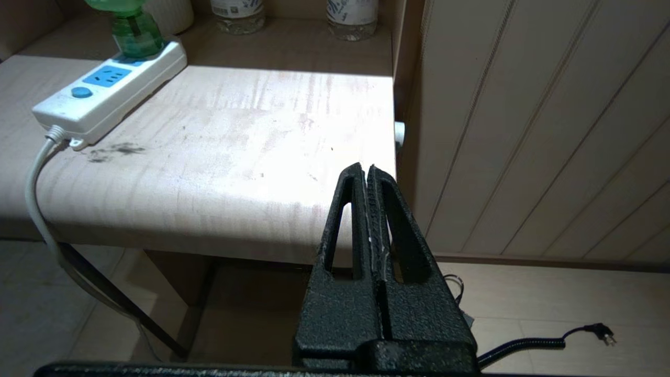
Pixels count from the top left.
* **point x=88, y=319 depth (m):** 0.93
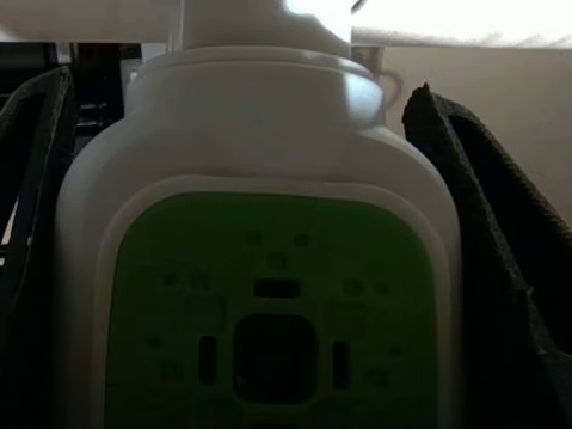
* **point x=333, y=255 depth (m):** 0.08
